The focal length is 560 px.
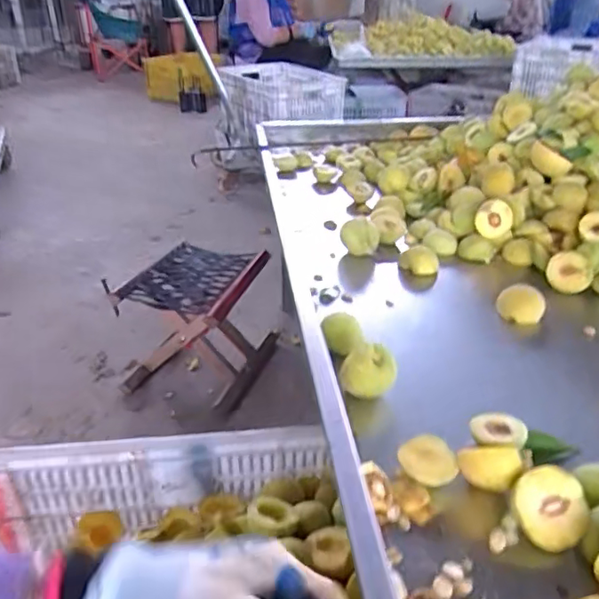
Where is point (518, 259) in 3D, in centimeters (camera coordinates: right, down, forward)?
(34.5, -6.2, 87.8)

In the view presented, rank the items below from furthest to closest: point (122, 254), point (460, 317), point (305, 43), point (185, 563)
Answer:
point (305, 43), point (122, 254), point (460, 317), point (185, 563)

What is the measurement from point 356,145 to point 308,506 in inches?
35.76

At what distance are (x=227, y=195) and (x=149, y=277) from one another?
98.6 centimetres

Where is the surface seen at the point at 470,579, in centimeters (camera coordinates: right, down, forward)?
(12.9, 21.0, 42.2)

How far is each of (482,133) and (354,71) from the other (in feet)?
5.50

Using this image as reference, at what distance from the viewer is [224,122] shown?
2.30 metres

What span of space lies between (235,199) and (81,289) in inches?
28.67

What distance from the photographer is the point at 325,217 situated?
1.01m

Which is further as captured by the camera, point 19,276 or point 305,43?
point 305,43

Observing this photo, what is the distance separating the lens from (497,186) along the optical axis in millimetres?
954

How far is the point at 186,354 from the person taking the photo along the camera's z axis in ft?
4.03

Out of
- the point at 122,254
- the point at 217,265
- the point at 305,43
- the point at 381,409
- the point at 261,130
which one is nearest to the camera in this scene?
the point at 381,409

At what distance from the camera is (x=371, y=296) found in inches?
29.61

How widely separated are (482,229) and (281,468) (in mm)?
487

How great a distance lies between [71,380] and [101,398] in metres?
0.12

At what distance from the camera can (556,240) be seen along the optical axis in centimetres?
85.8

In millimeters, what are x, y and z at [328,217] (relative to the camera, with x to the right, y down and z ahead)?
(52, -149, 1015)

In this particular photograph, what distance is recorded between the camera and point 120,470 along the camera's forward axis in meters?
0.68

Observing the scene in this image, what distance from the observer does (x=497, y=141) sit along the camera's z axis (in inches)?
41.24

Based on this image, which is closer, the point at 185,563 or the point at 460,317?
the point at 185,563

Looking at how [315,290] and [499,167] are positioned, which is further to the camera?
[499,167]

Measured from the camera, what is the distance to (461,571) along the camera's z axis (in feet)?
1.39
